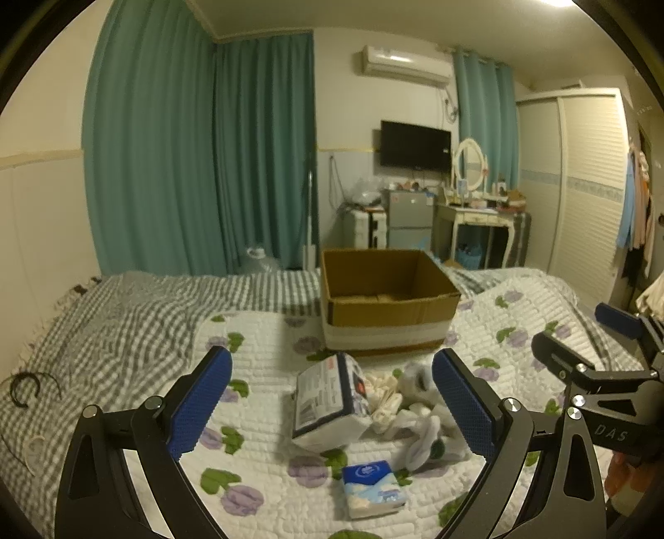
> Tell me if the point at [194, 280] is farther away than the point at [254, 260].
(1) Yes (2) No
2
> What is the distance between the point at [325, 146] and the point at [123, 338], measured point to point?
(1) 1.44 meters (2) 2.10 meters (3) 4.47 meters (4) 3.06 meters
2
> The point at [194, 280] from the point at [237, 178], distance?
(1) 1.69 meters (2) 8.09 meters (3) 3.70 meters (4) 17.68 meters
1
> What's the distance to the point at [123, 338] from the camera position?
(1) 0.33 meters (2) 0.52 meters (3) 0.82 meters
1
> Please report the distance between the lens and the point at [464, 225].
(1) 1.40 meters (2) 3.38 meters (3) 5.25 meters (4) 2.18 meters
4
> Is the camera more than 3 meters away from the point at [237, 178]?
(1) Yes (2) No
2
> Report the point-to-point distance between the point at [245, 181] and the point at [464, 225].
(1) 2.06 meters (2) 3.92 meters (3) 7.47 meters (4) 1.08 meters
1
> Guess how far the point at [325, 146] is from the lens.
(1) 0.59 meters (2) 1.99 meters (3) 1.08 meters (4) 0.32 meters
2
